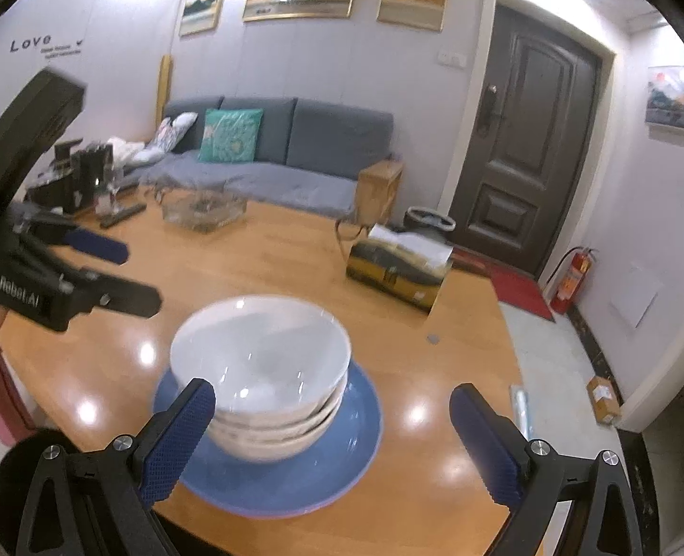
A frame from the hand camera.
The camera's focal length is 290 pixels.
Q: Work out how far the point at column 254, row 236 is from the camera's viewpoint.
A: About 0.59 metres.
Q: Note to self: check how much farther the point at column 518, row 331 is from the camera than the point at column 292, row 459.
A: About 1.13 metres.
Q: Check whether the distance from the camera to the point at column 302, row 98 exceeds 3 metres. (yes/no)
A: No.
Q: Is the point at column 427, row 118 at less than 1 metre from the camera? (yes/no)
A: No.
